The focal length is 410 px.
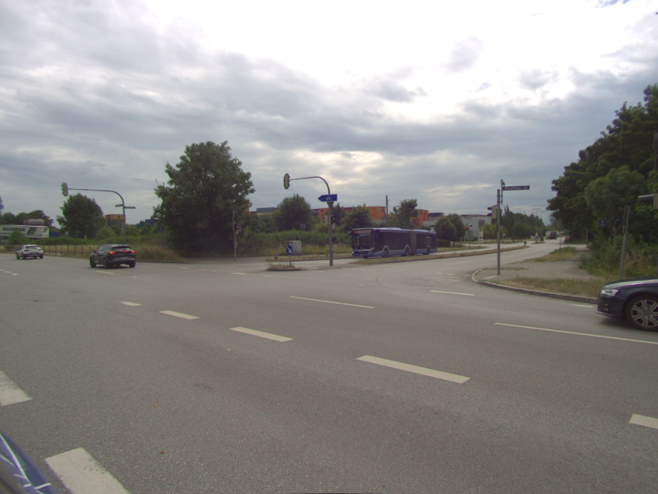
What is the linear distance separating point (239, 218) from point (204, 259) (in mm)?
5119

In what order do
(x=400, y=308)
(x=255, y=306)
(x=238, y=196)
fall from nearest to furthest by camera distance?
(x=400, y=308), (x=255, y=306), (x=238, y=196)

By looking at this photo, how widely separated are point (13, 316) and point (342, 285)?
9.37 metres

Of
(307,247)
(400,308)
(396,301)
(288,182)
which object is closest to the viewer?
(400,308)

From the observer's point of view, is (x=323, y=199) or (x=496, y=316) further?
(x=323, y=199)

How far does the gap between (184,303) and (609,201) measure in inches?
1040

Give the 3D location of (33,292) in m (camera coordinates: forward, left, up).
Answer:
(13.72, 9.79, -1.47)

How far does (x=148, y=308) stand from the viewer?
9.67 metres

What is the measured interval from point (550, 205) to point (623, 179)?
919 centimetres

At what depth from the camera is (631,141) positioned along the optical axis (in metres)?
27.9

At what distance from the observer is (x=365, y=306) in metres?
9.81

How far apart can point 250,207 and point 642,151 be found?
2967 cm

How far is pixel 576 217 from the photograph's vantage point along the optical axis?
32.1 metres

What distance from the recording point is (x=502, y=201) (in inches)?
725

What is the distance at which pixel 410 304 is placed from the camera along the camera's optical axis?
10.0 m

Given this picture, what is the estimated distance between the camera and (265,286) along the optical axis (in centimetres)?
1449

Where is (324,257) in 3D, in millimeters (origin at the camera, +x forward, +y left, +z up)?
(39723, 431, -943)

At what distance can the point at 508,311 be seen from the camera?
29.3ft

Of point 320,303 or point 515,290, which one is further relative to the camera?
point 515,290

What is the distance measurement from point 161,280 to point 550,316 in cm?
1493

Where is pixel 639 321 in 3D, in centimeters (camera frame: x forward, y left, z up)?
(771, -590, -138)

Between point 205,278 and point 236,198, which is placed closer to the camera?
point 205,278

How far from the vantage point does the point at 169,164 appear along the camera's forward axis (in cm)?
3807
